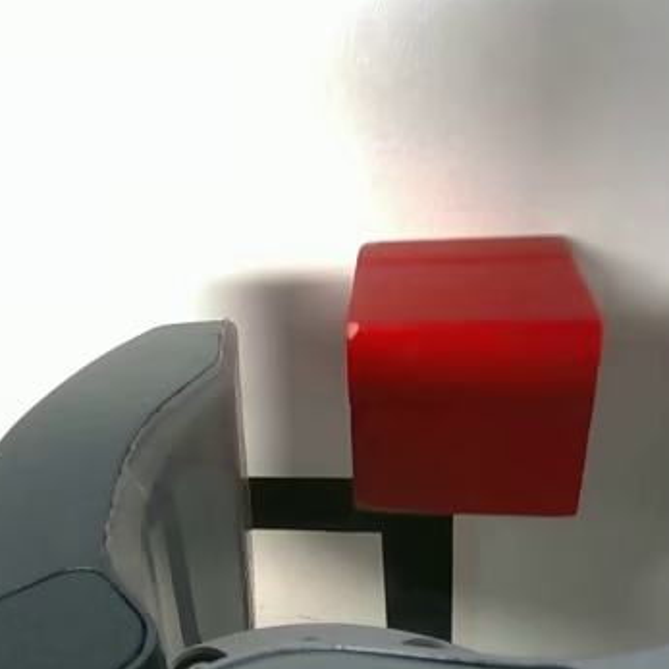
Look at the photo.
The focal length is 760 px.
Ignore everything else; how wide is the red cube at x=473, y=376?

Just about 4.0 cm.

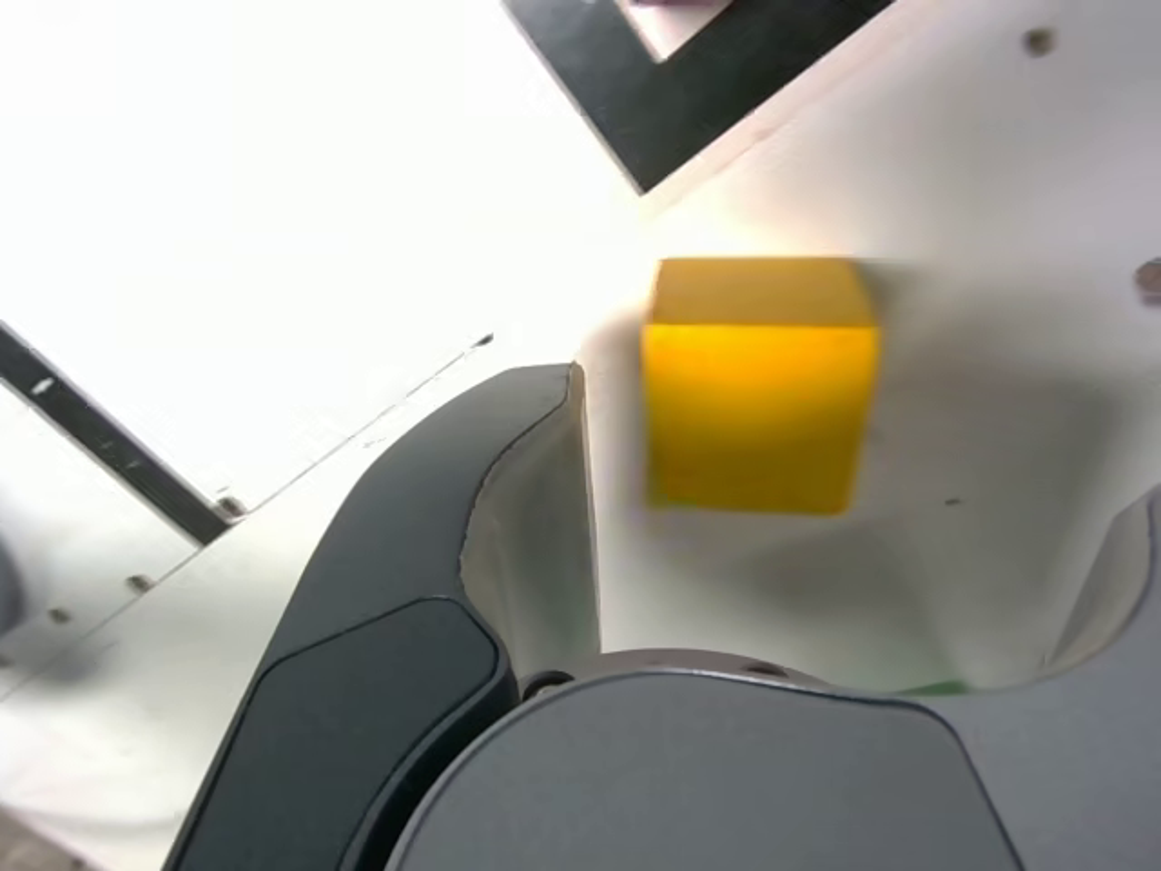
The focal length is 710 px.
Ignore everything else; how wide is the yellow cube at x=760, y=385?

Just about 4.1 cm.

